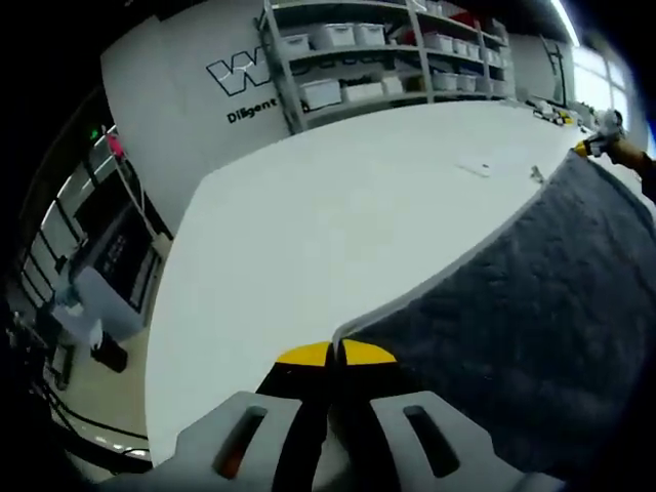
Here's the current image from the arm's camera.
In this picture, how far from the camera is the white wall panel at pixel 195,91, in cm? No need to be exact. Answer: Estimated at 139 centimeters.
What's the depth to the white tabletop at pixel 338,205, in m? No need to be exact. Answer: 0.25 meters or so.
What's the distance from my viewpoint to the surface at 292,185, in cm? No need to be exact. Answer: That's 34 centimeters.
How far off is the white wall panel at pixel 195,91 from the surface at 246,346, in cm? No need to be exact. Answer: I get 236 centimeters.
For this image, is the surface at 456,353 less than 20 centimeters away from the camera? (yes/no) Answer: Yes
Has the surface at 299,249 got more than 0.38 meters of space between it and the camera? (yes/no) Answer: No
